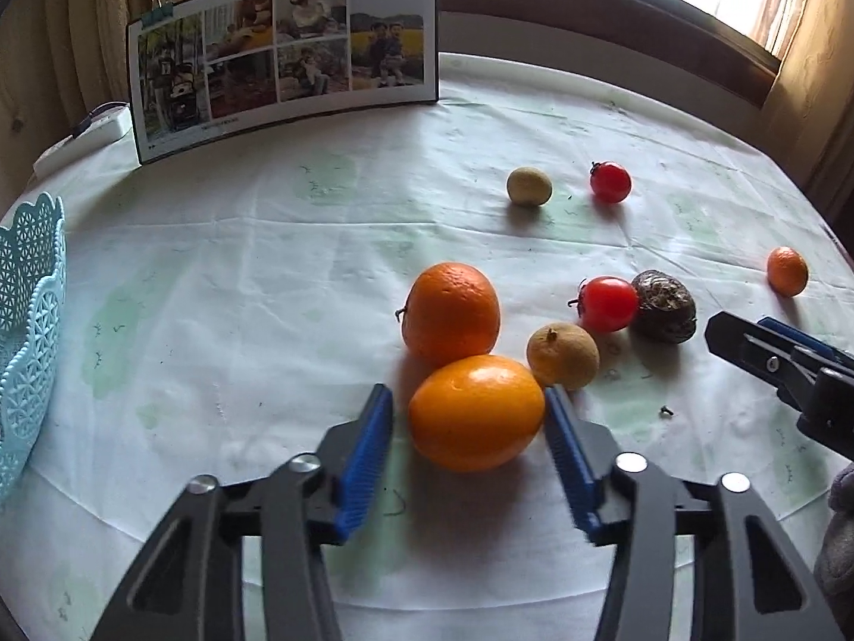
### If a strip of tape covers one side edge of the picture far enough to hide the dark round fruit seen at [665, 316] but not the orange seen at [476, 410], which edge is it on: right or left?
A) left
B) right
B) right

### Would the orange seen at [476, 410] take up less of the picture if it were relocated to the dark round fruit seen at [665, 316]'s position?
A) no
B) yes
B) yes

### To keep the orange seen at [476, 410] from colliding with the dark round fruit seen at [665, 316], which sideways direction in the image should it not be moved, left or right?
A) right
B) left
A) right

### If you ran a tape measure from the lens to each object, which of the orange seen at [476, 410] or the dark round fruit seen at [665, 316] would give the larger reading?
A) the orange
B) the dark round fruit
B) the dark round fruit

